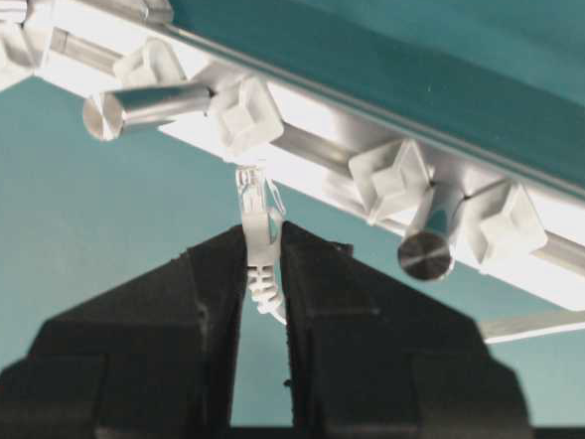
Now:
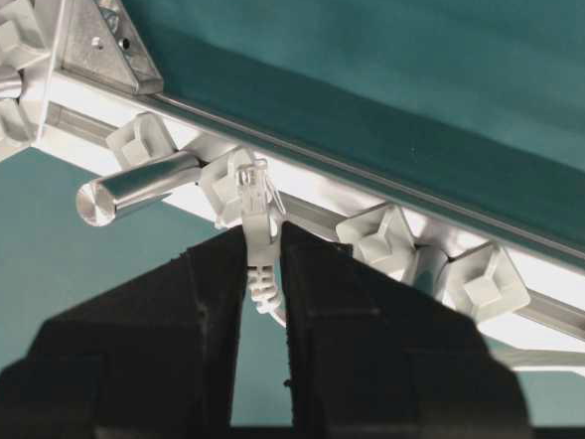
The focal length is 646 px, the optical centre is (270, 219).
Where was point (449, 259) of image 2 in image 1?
[465, 196]
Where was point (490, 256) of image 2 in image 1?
[508, 192]
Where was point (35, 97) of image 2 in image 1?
[40, 25]
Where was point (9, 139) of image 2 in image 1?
[12, 65]
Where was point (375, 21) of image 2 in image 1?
out of view
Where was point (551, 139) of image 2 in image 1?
[574, 79]
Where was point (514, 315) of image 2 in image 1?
[531, 256]
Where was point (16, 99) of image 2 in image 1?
[20, 24]
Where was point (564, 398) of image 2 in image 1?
[573, 350]
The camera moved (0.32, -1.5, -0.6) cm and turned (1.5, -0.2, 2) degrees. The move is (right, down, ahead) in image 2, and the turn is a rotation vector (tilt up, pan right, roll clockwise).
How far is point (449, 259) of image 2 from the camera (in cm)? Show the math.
Same point in image 1: (465, 196)
Lens distortion: small
Without the rotation = (465, 196) rotated by (-1.5, 0.2, -2) degrees = (467, 206)
Parallax in y = 206 - 259 = -53 px
Pixels from centre = 206 - 219 = -13 px
Depth = (focal length · move down - pixels from centre · move ahead) / parallax = (646 · (-1.5) - (-13) · (-0.6)) / (-53) = (-969 - 7.8) / (-53) = -976.8 / (-53) = 18.4 cm
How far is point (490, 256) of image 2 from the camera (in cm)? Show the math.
Same point in image 1: (508, 192)
Lens distortion: small
Without the rotation = (508, 192) rotated by (-1.5, 0.2, -2) degrees = (510, 201)
Parallax in y = 201 - 256 = -55 px
Pixels from centre = 201 - 219 = -18 px
Depth = (focal length · move down - pixels from centre · move ahead) / parallax = (646 · (-1.5) - (-18) · (-0.6)) / (-55) = (-969 - 10.8) / (-55) = -979.8 / (-55) = 17.8 cm
